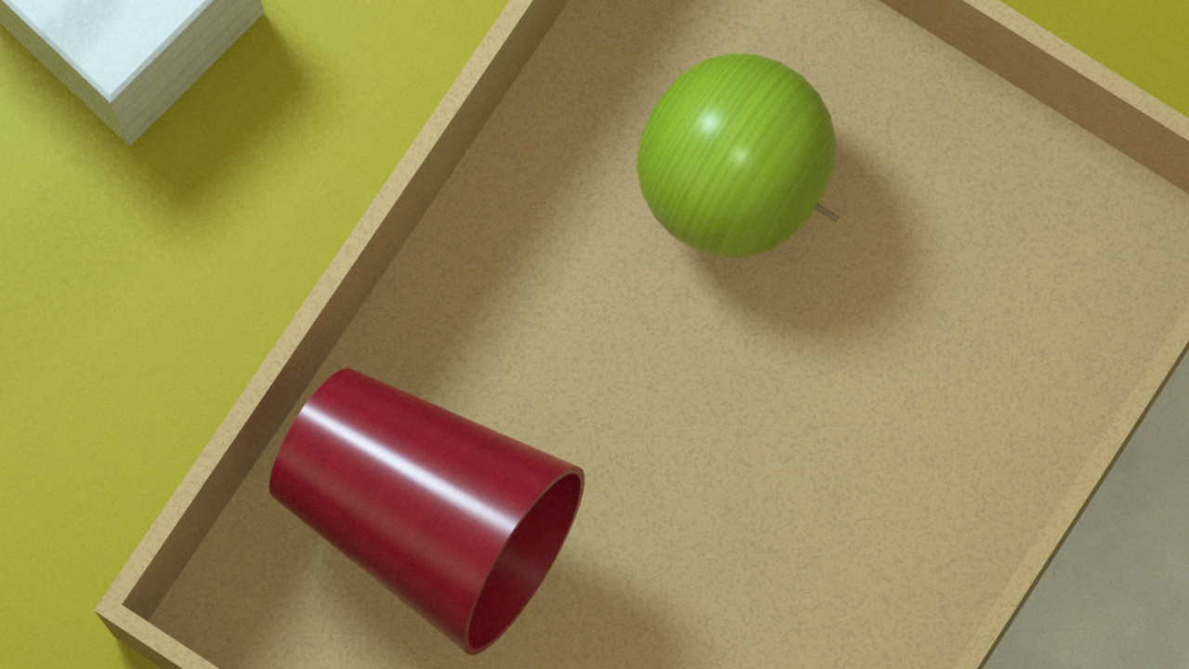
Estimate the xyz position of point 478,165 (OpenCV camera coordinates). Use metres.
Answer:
(-0.048, -0.069, 2.058)

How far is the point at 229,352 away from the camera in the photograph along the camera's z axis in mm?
2048

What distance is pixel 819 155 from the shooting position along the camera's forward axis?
6.529ft

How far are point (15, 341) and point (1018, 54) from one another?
42.6 centimetres

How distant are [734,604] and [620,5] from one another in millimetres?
255

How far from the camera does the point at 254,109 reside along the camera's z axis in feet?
6.787

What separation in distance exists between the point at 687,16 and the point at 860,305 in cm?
14.1

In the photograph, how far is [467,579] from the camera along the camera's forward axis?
1918mm

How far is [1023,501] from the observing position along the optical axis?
2.026 m

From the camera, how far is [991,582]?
6.625 ft

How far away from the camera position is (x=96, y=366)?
2.048 meters

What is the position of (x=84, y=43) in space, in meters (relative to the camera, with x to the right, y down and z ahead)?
(-0.204, -0.116, 1.997)

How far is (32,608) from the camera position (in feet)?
6.653

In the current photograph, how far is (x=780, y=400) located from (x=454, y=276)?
0.469 ft

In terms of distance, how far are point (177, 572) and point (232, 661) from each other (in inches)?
1.65

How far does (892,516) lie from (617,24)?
234 mm

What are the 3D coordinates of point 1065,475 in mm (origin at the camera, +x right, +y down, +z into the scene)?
(191, 57, 2028)

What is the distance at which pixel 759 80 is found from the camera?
78.19 inches
